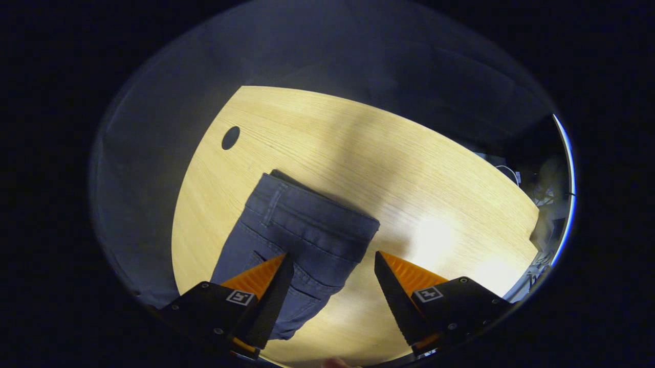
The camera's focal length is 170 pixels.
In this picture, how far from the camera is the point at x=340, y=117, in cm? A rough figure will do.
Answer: The camera is 21 cm from the point at x=340, y=117.
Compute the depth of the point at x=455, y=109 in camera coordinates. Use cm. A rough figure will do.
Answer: Somewhere near 44 cm.
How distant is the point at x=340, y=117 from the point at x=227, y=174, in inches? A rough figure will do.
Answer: It comes to 8 in.
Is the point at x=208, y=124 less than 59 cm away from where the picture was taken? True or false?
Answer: true
